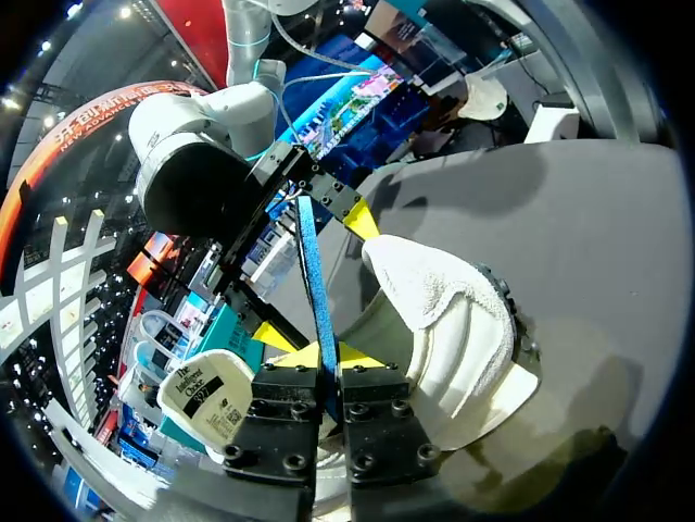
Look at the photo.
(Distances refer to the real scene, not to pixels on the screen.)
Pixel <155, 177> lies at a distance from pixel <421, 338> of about 15.5 cm.
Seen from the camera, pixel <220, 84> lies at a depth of 374.5 cm.
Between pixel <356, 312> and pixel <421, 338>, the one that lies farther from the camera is pixel <356, 312>.
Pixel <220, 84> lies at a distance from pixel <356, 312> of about 611.7 cm.
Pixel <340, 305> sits 37.7 cm from the camera.
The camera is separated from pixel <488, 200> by 22.7 cm.
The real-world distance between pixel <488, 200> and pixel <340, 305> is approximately 27.3 cm.
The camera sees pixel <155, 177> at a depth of 9.2 cm.
